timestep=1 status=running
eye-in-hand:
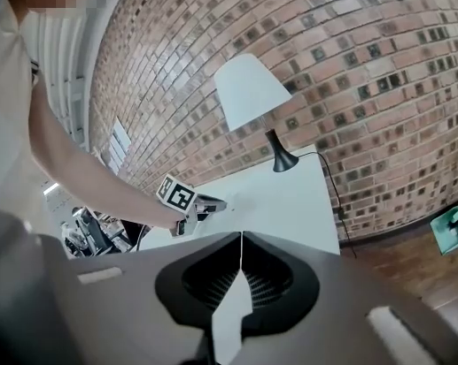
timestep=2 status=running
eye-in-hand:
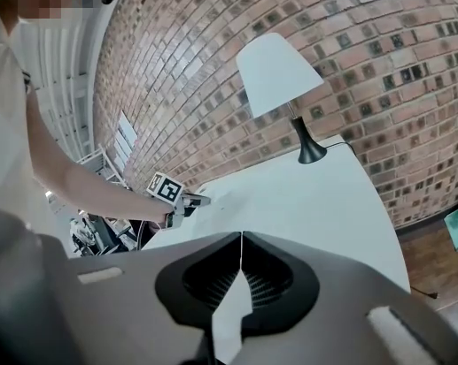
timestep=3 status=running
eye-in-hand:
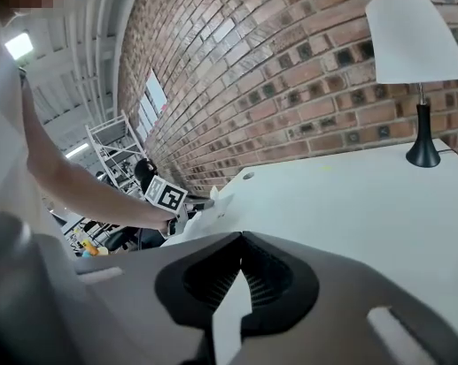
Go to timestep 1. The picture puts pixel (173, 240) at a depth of 43.2 cm.
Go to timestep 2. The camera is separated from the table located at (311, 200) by 24.7 cm.
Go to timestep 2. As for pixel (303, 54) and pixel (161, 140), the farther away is pixel (161, 140).
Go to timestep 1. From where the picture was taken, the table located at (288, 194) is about 30.2 cm away.
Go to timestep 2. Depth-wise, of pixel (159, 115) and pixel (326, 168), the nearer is pixel (326, 168).
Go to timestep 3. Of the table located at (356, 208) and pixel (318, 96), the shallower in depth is the table located at (356, 208).
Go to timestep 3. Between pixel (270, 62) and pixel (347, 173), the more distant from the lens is pixel (270, 62).
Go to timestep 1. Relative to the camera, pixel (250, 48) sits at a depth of 33.2 cm.
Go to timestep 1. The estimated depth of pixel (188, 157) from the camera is 78.9 cm.
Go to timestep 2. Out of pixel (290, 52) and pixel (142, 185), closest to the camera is pixel (290, 52).
